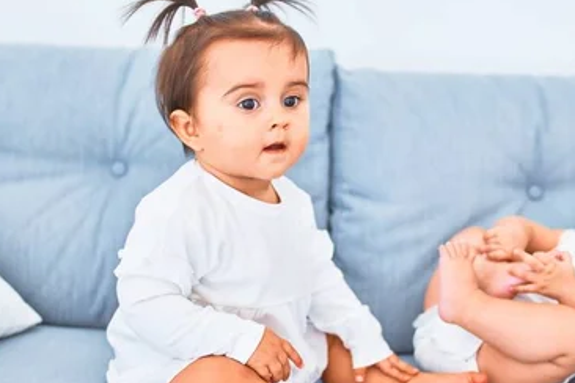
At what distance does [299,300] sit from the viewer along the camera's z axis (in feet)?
4.20

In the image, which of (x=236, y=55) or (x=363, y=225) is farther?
(x=363, y=225)

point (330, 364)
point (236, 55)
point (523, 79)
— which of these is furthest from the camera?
point (523, 79)

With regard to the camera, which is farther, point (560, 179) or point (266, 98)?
point (560, 179)

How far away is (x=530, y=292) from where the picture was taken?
1.29m

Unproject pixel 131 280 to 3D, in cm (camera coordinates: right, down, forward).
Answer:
(-22, 12, 112)

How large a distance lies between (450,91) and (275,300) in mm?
575

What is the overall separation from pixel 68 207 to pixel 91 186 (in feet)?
0.20

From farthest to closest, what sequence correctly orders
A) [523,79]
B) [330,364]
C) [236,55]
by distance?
[523,79], [330,364], [236,55]

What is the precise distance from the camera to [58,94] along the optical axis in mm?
1504

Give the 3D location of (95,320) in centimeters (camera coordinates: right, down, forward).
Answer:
(-36, 24, 148)

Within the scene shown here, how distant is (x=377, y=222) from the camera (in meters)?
1.47

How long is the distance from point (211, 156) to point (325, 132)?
395mm

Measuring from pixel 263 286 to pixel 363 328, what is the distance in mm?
209

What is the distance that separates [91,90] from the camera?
1512 mm

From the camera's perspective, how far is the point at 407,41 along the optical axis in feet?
6.15

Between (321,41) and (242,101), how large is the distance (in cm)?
78

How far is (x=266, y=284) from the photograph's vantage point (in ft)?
4.03

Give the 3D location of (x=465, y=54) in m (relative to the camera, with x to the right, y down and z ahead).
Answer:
(0.42, -0.32, 1.89)

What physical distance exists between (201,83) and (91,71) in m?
0.46

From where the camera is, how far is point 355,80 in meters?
1.55

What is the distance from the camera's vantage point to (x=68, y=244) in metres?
1.47

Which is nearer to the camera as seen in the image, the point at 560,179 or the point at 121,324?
the point at 121,324
